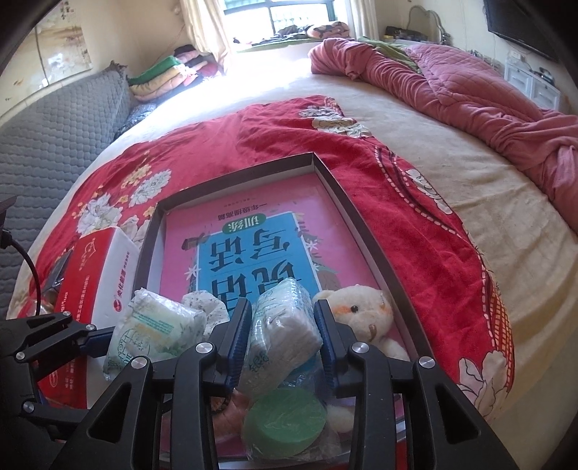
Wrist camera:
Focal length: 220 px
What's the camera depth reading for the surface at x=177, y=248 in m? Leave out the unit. 0.247
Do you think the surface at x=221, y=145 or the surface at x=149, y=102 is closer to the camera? surface at x=221, y=145
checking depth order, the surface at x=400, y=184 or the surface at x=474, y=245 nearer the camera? surface at x=474, y=245
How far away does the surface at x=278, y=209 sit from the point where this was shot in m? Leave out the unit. 0.256
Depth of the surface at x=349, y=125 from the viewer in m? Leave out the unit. 0.390
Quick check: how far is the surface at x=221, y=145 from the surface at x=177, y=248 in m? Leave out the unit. 0.269
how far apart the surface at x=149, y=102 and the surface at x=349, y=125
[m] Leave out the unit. 1.788
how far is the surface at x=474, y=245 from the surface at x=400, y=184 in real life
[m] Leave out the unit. 0.114
